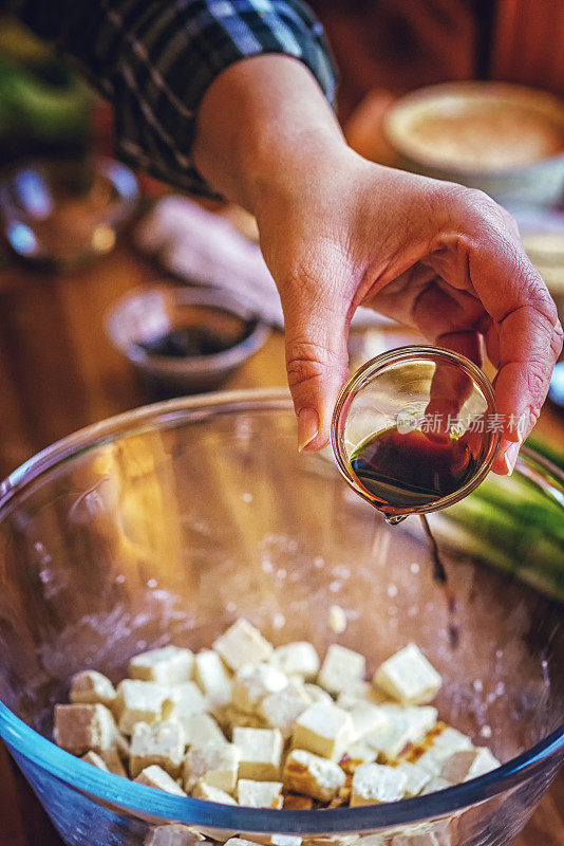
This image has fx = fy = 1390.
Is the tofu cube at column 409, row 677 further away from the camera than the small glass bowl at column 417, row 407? yes
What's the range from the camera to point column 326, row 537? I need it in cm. 63.8 cm
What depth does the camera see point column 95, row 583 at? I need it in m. 0.600 m
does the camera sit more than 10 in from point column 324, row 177 yes
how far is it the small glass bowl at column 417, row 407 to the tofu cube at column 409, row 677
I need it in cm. 14.1 cm
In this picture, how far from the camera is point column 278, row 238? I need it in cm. 53.7 cm
